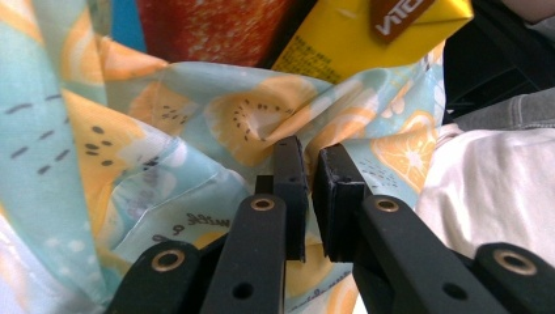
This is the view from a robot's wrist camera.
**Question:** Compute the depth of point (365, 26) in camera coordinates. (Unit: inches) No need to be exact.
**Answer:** 4 inches

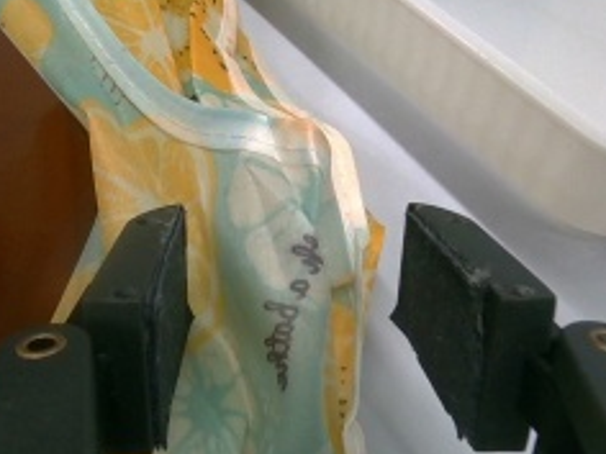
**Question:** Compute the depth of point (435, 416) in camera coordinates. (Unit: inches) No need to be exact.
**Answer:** 5 inches

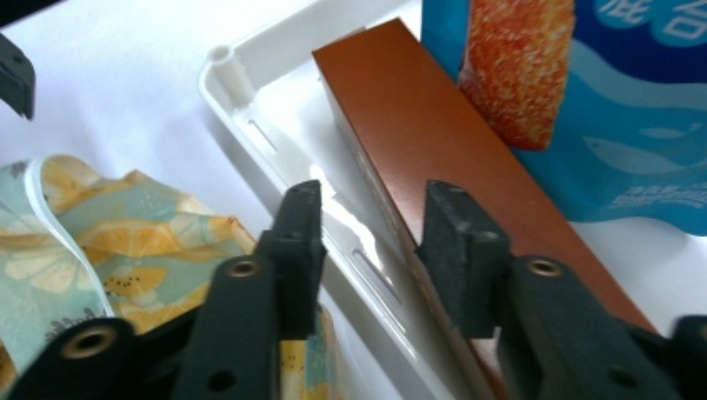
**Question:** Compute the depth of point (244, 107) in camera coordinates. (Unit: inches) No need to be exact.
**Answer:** 9 inches

